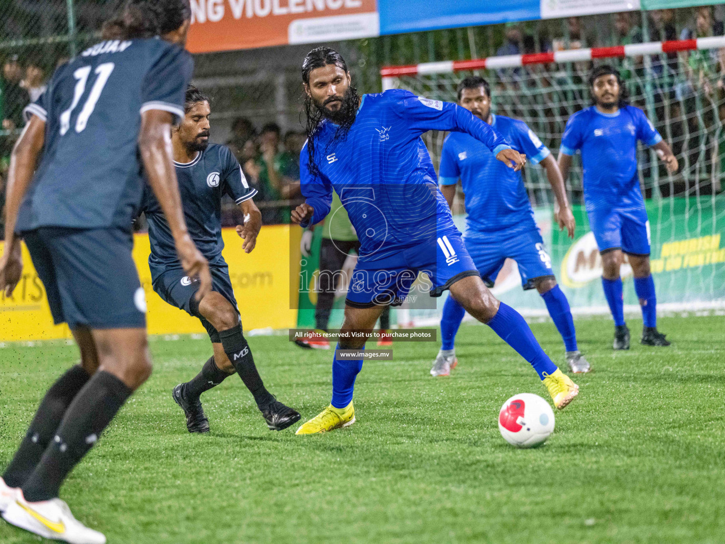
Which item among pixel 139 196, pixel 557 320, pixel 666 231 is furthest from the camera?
pixel 666 231

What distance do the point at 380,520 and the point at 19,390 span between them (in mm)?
9080

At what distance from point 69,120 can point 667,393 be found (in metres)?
5.72

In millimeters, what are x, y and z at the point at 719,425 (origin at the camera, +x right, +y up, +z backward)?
(1801, -775, -8882)

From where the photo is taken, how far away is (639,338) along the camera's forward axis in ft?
57.1

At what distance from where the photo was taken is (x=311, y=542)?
18.9 feet

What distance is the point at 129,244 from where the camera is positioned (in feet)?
20.7

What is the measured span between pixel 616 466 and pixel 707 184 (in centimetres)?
1539

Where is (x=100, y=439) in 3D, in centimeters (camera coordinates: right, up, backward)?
(-150, -95, -1008)

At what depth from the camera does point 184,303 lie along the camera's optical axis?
10125 mm

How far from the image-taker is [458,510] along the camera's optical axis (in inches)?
247

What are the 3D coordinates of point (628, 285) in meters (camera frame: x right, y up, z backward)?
(3.33, -0.16, -22.05)

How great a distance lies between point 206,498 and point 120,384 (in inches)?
43.7

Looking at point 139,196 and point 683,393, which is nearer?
point 139,196

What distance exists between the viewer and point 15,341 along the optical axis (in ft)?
75.6

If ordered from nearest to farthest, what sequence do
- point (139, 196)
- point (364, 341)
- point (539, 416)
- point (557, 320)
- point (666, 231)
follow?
point (139, 196), point (539, 416), point (364, 341), point (557, 320), point (666, 231)

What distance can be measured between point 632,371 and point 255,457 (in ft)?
17.2

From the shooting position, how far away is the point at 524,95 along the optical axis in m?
25.6

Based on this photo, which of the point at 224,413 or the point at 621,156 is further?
the point at 621,156

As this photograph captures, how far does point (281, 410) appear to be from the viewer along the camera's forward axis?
983 centimetres

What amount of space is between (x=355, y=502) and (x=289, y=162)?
19.8 meters

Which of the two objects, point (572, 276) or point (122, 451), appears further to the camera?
point (572, 276)

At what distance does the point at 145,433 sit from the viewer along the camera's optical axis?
407 inches
